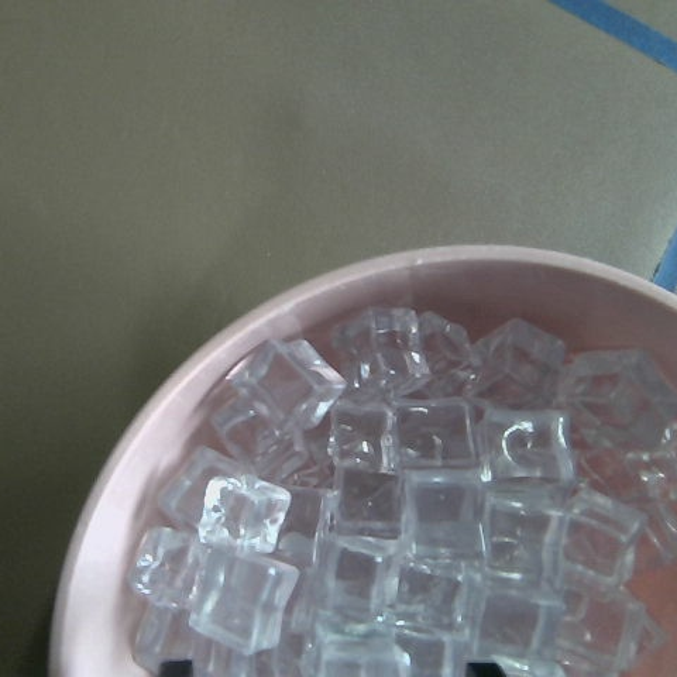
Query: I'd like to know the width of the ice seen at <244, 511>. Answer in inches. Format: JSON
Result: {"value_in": 0.9}
